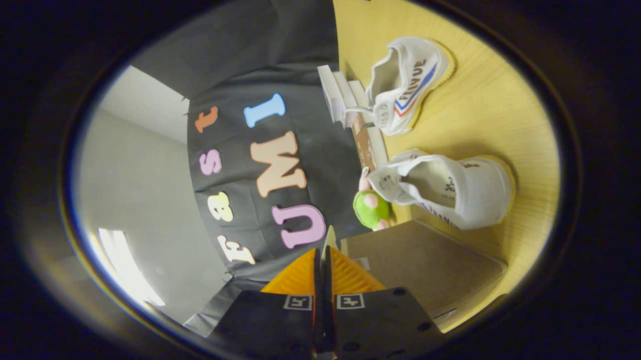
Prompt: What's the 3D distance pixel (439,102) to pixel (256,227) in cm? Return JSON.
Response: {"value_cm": 111.0}

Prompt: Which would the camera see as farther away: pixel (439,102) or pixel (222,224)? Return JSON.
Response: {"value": "pixel (222,224)"}

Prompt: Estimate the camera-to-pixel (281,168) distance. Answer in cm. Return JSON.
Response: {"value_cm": 93.4}

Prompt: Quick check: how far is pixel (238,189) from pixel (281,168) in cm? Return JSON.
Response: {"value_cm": 34.6}

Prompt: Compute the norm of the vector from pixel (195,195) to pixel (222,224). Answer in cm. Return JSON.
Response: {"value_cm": 37.3}

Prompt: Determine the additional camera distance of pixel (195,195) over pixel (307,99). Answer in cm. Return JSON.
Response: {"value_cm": 18.4}

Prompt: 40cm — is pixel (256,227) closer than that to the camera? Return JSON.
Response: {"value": false}

